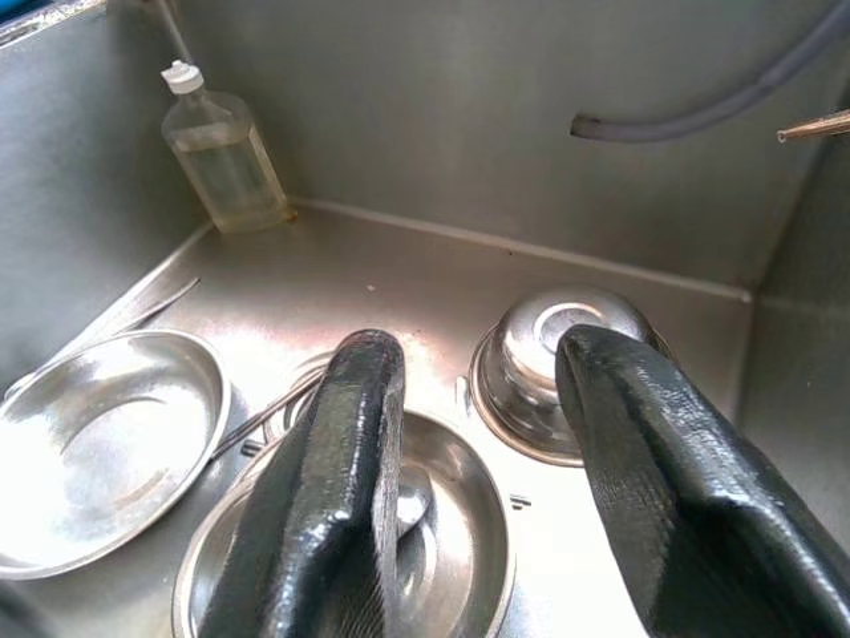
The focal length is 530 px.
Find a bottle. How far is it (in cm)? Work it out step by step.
Pixel: (223, 154)
Opposite edges: (175, 61), (259, 229)
Span in the image = sqrt((259 - 175)^2 + (229 - 61)^2) = 188 px
Physical span ≈ 17.1 cm
Depth = focal length * physical span / span in the image = 530 * 17.1 / 188 = 48.2 cm
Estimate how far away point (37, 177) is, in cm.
42.3
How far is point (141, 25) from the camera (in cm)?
46.1
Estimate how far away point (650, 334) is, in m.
0.363
